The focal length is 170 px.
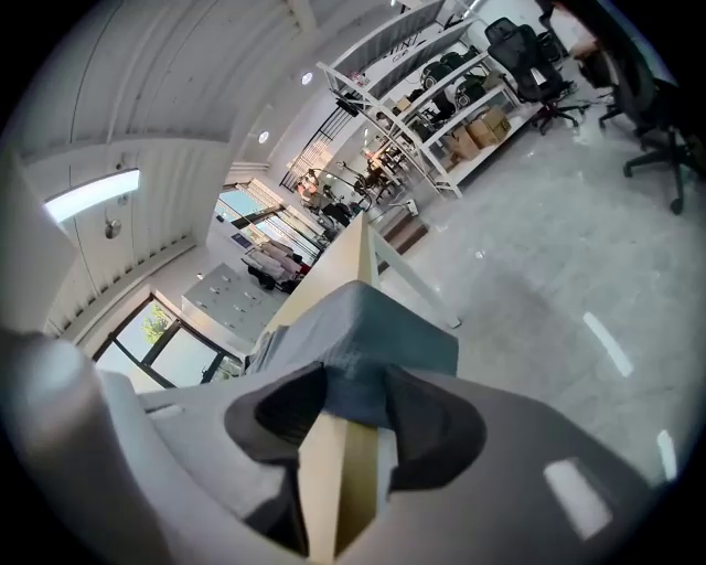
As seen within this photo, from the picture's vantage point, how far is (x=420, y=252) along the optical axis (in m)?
1.537

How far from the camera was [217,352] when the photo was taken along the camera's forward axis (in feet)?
6.631

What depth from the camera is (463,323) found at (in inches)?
31.26

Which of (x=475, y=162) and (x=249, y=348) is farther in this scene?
(x=249, y=348)

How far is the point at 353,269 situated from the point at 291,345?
14.3 centimetres

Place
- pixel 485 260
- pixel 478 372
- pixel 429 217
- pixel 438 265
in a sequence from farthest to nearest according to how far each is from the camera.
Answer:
pixel 429 217 → pixel 438 265 → pixel 485 260 → pixel 478 372

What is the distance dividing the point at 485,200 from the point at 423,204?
3.343ft

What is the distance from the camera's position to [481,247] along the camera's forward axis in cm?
97.3

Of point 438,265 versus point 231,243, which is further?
point 231,243

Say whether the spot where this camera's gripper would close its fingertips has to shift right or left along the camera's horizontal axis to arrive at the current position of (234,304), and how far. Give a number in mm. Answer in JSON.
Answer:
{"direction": "left", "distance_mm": 1688}

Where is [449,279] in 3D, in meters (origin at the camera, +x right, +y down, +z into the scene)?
(0.663, -0.020, 1.069)

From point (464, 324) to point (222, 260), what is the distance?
3764 millimetres

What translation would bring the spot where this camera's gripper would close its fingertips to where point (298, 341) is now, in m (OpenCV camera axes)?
(-0.069, 0.027, 0.107)

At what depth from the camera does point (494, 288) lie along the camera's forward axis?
750 mm

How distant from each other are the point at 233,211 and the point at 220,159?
3077 mm

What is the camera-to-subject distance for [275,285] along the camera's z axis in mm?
3184

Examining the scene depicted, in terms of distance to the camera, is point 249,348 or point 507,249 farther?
point 249,348

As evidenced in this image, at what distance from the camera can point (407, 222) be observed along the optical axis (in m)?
1.911

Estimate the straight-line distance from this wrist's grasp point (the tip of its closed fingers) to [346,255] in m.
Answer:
0.244

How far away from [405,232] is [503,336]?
1.488 metres

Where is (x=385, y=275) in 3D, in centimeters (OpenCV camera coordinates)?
(34.3, -8.0, 181.2)

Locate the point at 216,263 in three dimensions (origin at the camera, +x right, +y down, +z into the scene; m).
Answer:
(-2.599, -0.367, 2.606)

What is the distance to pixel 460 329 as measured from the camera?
791 mm

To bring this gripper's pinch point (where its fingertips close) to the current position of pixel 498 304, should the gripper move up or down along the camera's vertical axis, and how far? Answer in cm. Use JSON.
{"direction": "down", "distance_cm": 5.6}

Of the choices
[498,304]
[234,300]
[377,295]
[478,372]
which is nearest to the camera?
[377,295]

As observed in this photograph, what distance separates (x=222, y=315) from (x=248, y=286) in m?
0.677

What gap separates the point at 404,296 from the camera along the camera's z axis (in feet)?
4.450
